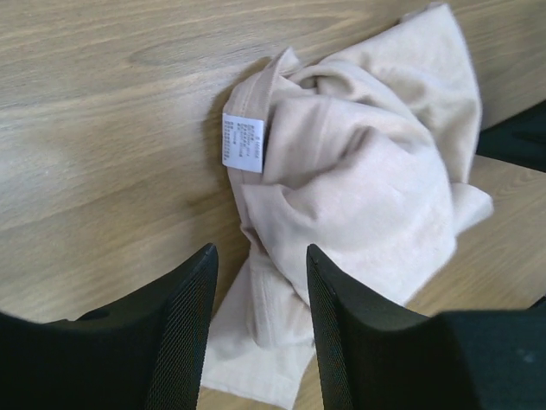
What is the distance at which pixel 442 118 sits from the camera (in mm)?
251

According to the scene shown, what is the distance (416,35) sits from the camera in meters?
0.245

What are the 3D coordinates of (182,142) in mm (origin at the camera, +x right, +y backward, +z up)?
(-57, -214, 40)

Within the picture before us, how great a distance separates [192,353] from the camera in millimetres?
102

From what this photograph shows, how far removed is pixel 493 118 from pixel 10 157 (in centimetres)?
42.0

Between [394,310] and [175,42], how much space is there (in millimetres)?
197

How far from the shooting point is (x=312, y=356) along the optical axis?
0.947 ft

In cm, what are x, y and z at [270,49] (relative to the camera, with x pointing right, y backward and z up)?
(-0.1, -23.2, 10.6)

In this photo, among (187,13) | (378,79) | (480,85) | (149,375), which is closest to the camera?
(149,375)

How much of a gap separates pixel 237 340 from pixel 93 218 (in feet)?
0.426

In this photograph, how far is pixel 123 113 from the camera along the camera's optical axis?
7.74 inches

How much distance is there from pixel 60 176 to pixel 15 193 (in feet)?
0.075

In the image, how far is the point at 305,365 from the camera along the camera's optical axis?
0.937ft

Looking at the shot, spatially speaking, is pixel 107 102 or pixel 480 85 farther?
pixel 480 85

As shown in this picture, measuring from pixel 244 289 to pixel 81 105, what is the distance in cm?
15.0

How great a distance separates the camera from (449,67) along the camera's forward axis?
9.79 inches

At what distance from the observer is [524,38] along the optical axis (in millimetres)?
362

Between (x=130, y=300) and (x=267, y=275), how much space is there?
0.364 ft

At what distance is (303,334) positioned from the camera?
0.667 feet

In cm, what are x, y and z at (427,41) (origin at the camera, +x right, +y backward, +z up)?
(11.4, -24.7, 12.1)

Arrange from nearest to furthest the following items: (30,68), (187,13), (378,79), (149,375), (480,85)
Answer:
1. (149,375)
2. (30,68)
3. (187,13)
4. (378,79)
5. (480,85)

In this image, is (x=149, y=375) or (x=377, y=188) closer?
(x=149, y=375)

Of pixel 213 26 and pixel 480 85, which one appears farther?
pixel 480 85
